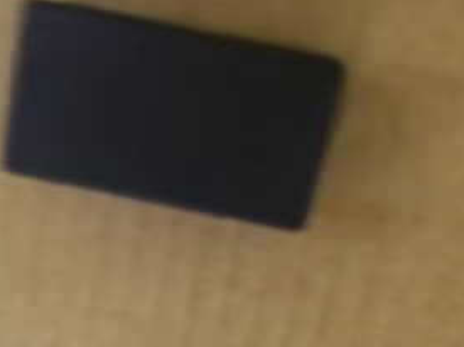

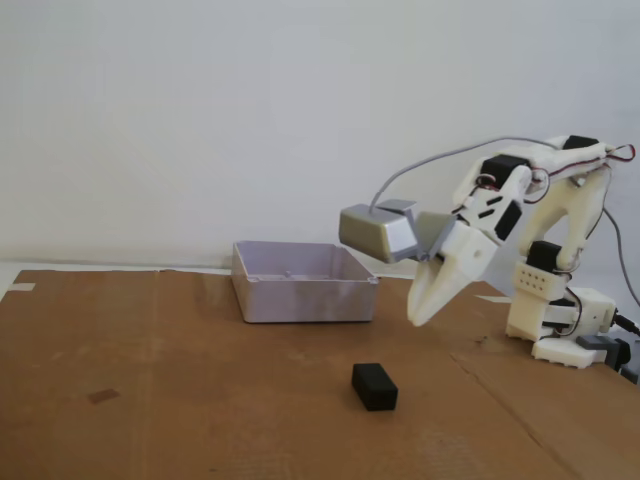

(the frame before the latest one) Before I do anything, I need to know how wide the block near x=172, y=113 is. 0.8 inches or so.
